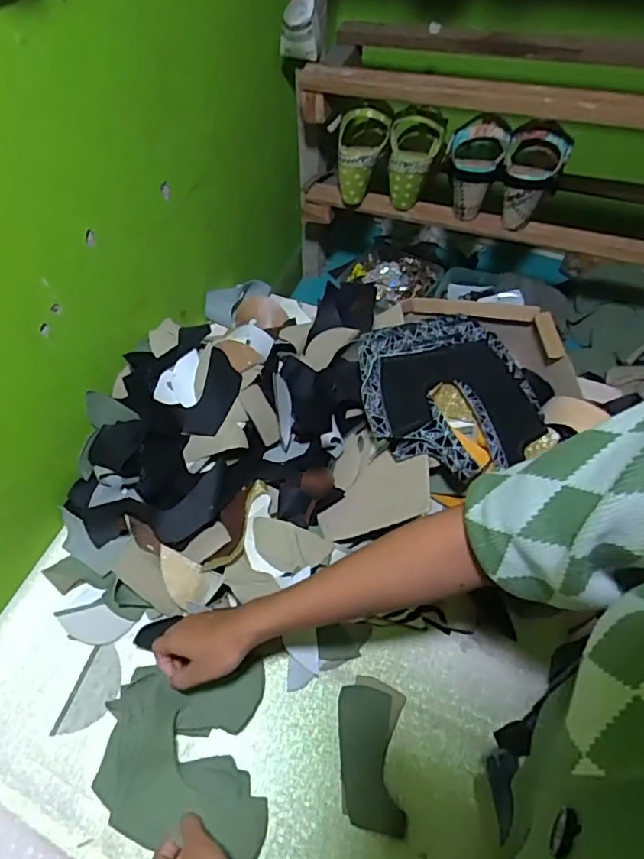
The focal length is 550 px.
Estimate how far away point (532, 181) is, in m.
0.775
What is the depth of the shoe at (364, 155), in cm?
88.8
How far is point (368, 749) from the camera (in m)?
0.554
